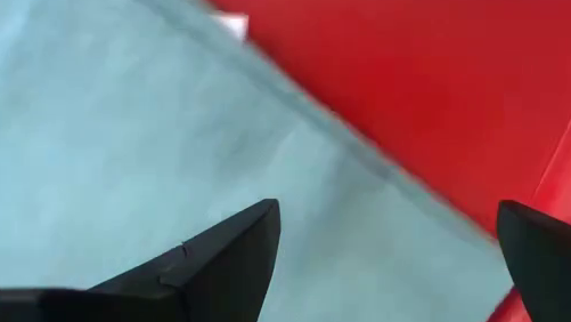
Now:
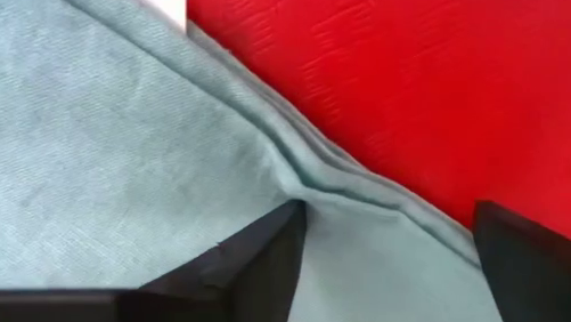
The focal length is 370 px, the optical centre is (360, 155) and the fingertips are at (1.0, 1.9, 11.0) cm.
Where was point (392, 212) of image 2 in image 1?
[380, 180]
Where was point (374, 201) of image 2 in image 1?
[368, 170]
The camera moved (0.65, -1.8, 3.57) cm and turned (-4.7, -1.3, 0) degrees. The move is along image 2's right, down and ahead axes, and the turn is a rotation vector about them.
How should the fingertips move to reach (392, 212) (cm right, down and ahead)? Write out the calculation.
Match in image 1: (380, 180)
Lens distortion: small
Without the rotation = (380, 180) rotated by (4.7, 1.3, 0) degrees = (388, 150)
Shift in y = 150 - 212 = -62 px
Pixels from centre = 150 - 155 = -5 px
Depth = (focal length * move down - pixels from centre * move ahead) / shift = (370 * (-1.8) - (-5) * 3.57) / (-62) = (-666 - (-17.85)) / (-62) = -648.15 / (-62) = 10.5 cm
Right of the camera = (x - centre x) * depth / focal length = (392 - 360) * 10.5 / 370 = 0.9 cm
Down from the camera = (y - centre y) * depth / focal length = (212 - 155) * 10.5 / 370 = 1.6 cm
Offset = (right, down, depth) - fingertips = (0.9, 1.6, 10.5) - (1.0, 1.9, 11.0) = (-0.1, -0.3, -0.5) cm
Between the fingers? yes
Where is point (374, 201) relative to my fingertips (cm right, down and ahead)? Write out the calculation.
Match in image 1: (368, 170)
Lens distortion: small
Without the rotation = (368, 170) rotated by (4.7, 1.3, 0) degrees = (376, 140)
Shift in y = 140 - 201 = -61 px
Pixels from centre = 140 - 155 = -15 px
Depth = (focal length * move down - pixels from centre * move ahead) / shift = (370 * (-1.8) - (-15) * 3.57) / (-61) = (-666 - (-53.55)) / (-61) = -612.45 / (-61) = 10.0 cm
Right of the camera = (x - centre x) * depth / focal length = (374 - 360) * 10.0 / 370 = 0.4 cm
Down from the camera = (y - centre y) * depth / focal length = (201 - 155) * 10.0 / 370 = 1.2 cm
Offset = (right, down, depth) - fingertips = (0.4, 1.2, 10.0) - (1.0, 1.9, 11.0) = (-0.6, -0.7, -1.0) cm
Between the fingers? yes
